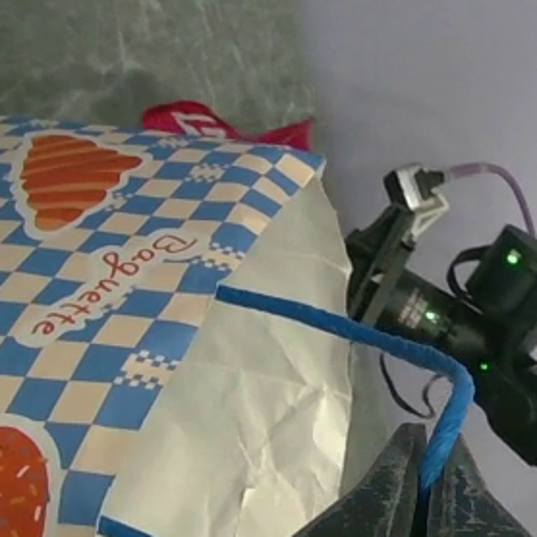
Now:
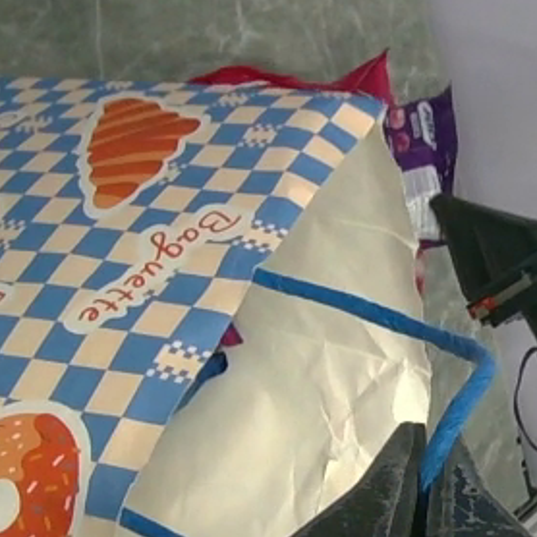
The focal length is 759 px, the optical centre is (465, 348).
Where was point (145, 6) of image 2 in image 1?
[25, 32]
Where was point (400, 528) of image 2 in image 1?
on the gripper
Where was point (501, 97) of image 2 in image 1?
[376, 134]
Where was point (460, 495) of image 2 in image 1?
on the gripper
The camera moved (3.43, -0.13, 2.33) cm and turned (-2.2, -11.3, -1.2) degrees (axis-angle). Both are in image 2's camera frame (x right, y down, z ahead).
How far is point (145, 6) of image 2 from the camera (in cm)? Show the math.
In image 1: (25, 32)
Lens distortion: too large to triangulate
Estimated depth ≈ 52.6 cm
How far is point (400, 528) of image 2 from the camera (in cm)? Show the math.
In image 1: it moves with the camera, so can't triangulate
Estimated depth ≈ 9.3 cm
